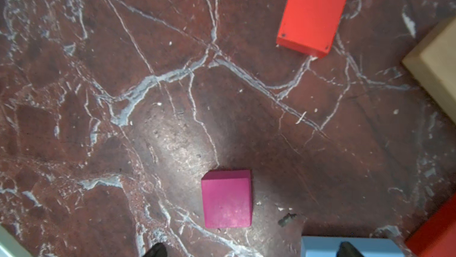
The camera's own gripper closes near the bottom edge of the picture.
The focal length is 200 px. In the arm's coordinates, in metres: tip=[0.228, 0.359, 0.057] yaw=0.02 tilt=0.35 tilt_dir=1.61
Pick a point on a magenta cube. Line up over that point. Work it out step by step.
Magenta cube: pixel (226, 186)
Where the gripper would land: (252, 218)
Error right in the picture ≈ -0.016 m
Error up in the picture ≈ 0.020 m
Picture right, in the arm's axes = (cos(yaw), sin(yaw)) = (cos(0.02), sin(0.02)) = (1.000, 0.020)
Picture up, in the arm's axes = (-sin(yaw), cos(yaw)) = (-0.020, 1.000)
Move = error right × picture right + error up × picture up = -0.016 × (1.000, 0.020) + 0.020 × (-0.020, 1.000) = (-0.016, 0.020) m
Target = tip + move = (0.228, 0.359) + (-0.016, 0.020) = (0.212, 0.379) m
Distance to move = √((-0.016)² + 0.020²) = 0.026 m
Lined up before moving (within 0.02 m)? 0.026 ≥ 0.02, so no
